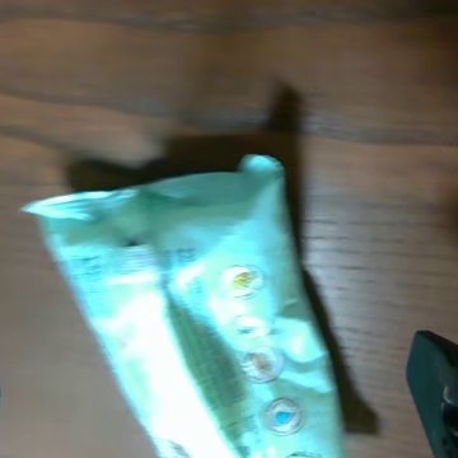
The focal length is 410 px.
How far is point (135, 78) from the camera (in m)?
0.12
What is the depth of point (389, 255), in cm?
12.1
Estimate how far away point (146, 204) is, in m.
0.12
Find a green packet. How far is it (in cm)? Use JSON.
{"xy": [172, 248], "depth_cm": 11.2}
